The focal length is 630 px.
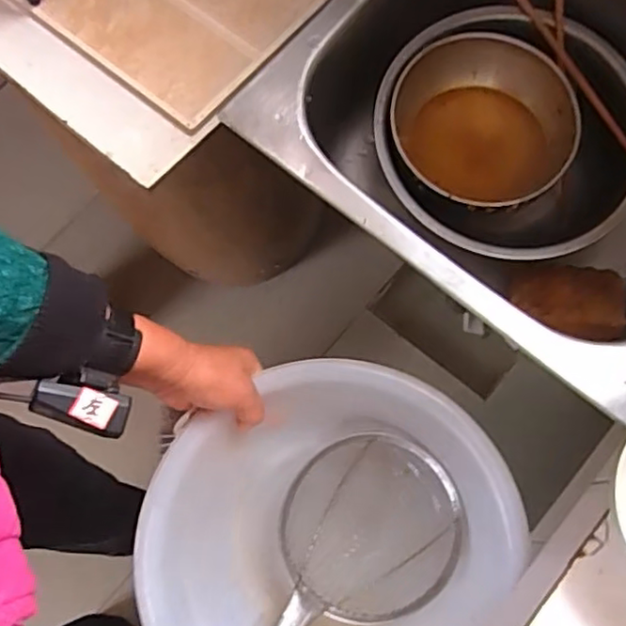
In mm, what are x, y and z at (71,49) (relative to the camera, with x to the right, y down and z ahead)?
(-233, -254, 637)

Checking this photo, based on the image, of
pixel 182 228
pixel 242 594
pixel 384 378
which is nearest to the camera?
pixel 384 378

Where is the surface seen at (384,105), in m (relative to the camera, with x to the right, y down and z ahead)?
(0.068, -0.193, 0.601)

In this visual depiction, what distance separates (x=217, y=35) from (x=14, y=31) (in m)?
0.20

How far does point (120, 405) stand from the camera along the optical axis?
49.3cm

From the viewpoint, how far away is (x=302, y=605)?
570mm

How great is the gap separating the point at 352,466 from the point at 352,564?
9.4cm

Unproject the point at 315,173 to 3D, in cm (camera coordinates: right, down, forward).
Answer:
(0.3, -11.4, 52.9)

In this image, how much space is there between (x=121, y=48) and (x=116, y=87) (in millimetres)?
36

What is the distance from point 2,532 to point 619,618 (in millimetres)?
406

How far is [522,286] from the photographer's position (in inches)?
23.65

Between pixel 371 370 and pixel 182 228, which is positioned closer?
pixel 371 370

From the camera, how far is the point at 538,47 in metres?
0.61

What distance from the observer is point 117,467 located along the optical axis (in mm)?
1007

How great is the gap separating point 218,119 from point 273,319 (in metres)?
0.79

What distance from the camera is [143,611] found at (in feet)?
1.73

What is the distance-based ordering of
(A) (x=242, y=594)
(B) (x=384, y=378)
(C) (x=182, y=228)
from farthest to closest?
(C) (x=182, y=228) → (A) (x=242, y=594) → (B) (x=384, y=378)

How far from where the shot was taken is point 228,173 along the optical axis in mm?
730

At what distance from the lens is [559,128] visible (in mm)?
603

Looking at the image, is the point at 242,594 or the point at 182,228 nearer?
the point at 242,594

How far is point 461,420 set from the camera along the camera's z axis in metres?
0.56

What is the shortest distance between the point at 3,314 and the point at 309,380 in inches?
10.14
